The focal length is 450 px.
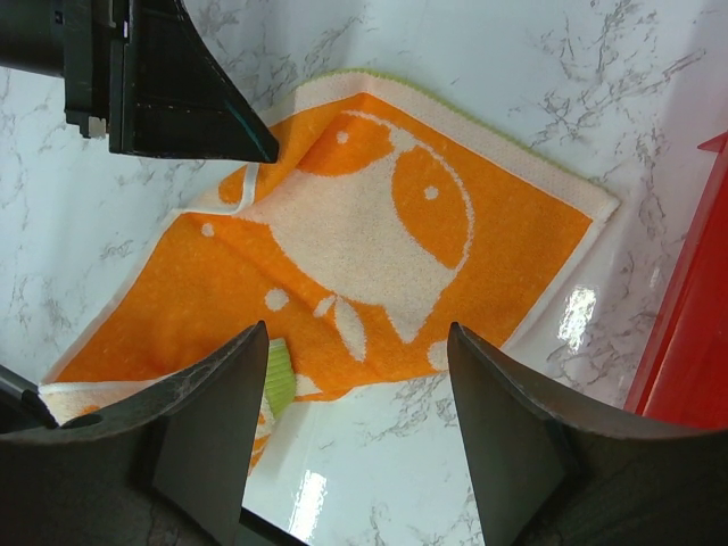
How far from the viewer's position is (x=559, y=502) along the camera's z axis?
0.221 ft

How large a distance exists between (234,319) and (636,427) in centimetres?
27.4

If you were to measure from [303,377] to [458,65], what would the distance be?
20.9 centimetres

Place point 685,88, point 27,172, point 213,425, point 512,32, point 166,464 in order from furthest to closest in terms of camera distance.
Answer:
point 27,172
point 512,32
point 685,88
point 213,425
point 166,464

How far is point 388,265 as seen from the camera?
10.84 inches

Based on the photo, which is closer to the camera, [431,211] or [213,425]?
[213,425]

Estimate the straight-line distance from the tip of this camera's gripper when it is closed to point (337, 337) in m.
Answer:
0.134

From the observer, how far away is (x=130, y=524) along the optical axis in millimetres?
66

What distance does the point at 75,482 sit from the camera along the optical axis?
0.170ft

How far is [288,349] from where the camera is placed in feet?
0.942

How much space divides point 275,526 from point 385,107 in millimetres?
302

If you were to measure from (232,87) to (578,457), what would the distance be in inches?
8.81

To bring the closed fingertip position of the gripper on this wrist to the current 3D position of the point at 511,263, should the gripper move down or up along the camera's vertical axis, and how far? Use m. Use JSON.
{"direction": "up", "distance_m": 0.027}

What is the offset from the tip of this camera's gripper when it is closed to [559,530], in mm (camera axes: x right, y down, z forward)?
(33, 20, -78)

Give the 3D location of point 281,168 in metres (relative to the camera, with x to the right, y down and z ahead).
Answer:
(-0.049, -0.064, 0.271)

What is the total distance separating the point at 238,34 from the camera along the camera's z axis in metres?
0.299

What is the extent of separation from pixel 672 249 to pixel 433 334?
5.14 inches

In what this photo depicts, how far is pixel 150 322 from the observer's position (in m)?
0.322

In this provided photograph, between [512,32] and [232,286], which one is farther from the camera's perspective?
[232,286]

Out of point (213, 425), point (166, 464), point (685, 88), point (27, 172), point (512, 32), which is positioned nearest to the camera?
point (166, 464)

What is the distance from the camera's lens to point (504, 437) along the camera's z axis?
9.3 centimetres

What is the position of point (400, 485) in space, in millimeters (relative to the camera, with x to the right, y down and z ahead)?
(25, 137, 287)

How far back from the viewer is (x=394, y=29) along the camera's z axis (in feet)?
0.858

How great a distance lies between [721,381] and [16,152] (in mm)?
534

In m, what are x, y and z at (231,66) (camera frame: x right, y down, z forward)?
(-0.089, -0.142, 0.303)

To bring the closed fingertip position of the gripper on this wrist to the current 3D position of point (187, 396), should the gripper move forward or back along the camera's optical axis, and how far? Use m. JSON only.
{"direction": "back", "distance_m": 0.062}

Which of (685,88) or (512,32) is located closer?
(685,88)
